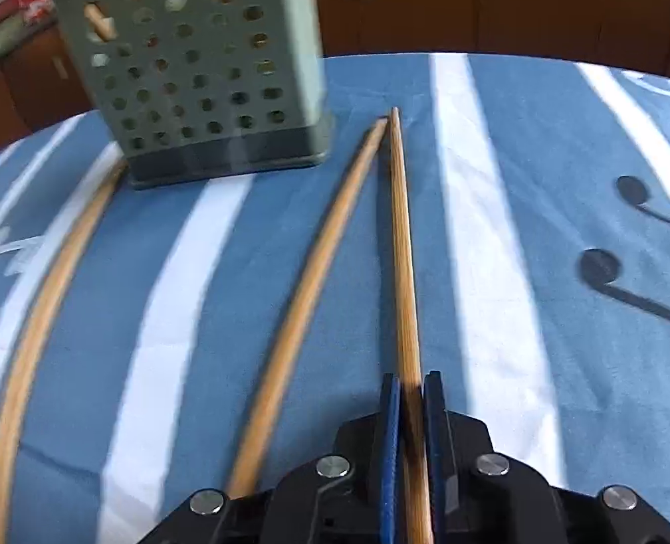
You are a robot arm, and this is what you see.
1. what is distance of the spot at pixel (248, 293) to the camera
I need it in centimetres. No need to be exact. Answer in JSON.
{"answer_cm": 16}
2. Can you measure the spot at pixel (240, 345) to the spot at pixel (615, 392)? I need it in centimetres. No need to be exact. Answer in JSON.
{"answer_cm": 13}
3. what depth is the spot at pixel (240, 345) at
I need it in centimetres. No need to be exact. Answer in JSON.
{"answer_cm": 15}
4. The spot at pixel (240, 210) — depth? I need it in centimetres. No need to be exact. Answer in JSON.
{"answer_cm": 20}
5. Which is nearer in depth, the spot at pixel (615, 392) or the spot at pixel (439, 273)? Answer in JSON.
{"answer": "spot at pixel (615, 392)"}
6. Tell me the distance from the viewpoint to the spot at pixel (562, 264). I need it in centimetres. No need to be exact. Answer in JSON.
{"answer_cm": 14}
